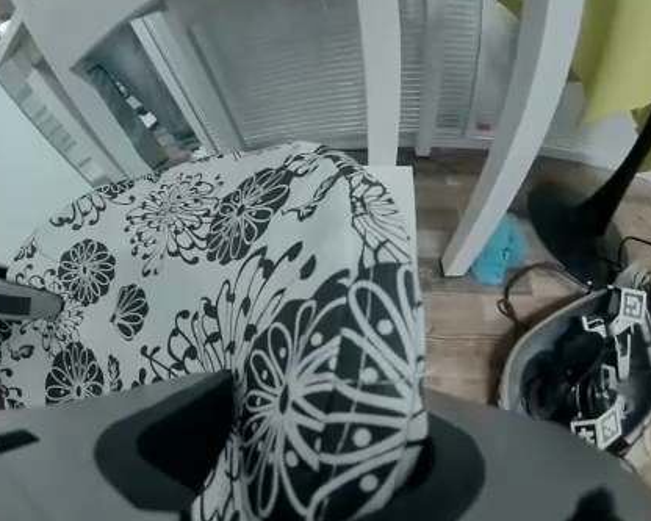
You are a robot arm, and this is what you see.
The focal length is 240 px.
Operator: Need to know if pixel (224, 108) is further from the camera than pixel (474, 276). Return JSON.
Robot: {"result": true}
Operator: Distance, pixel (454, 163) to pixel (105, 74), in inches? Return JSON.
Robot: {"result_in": 59.8}
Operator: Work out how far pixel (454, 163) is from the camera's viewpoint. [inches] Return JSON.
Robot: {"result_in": 34.5}
